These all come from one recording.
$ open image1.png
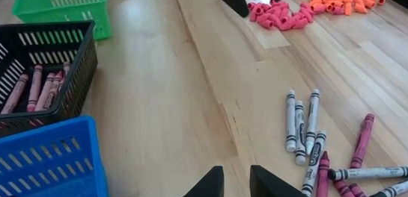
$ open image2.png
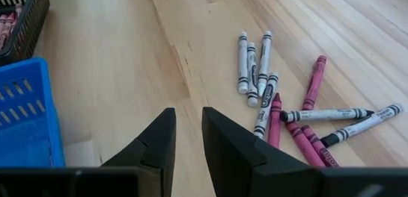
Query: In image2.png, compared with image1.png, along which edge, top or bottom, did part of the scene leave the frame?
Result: top
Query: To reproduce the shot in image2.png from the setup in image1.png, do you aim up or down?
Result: down
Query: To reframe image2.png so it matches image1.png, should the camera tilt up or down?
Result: up
